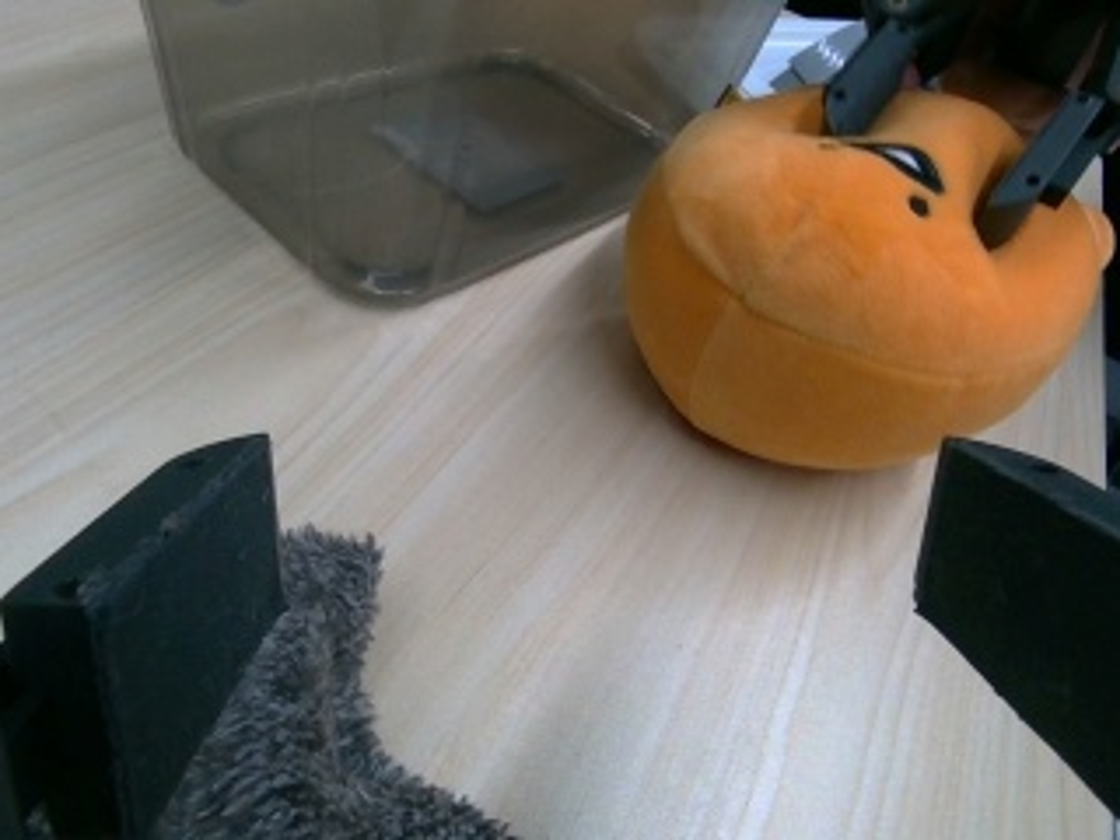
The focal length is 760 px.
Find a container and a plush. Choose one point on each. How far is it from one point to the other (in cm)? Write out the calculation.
Container: pixel (425, 131), depth ≈ 19.5 cm
Plush: pixel (848, 334), depth ≈ 18.1 cm
Offset across the image ≈ 11.6 cm
Depth offset = 19.5 − 18.1 = 1.4 cm
Total distance = √(offset across the image² + depth offset²) = √(11.6² + 1.4²) = 11.7 cm
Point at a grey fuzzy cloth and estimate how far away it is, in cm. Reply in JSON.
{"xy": [292, 775], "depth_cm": 11.6}
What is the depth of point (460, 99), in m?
0.194
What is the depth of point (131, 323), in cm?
21.9
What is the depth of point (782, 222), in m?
0.181
